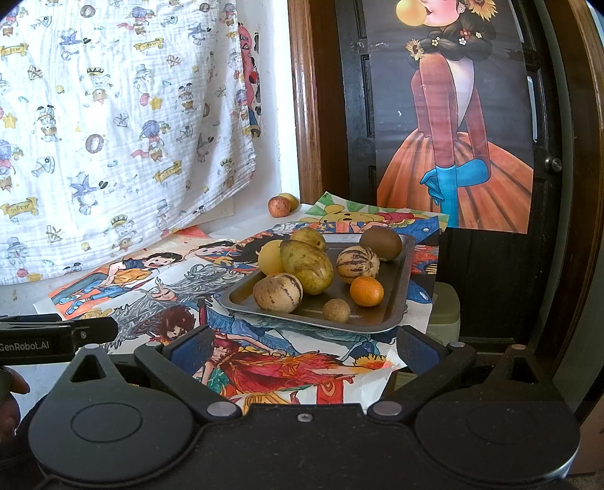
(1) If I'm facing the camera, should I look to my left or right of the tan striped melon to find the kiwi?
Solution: Left
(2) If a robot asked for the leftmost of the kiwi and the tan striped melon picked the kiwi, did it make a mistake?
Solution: Yes
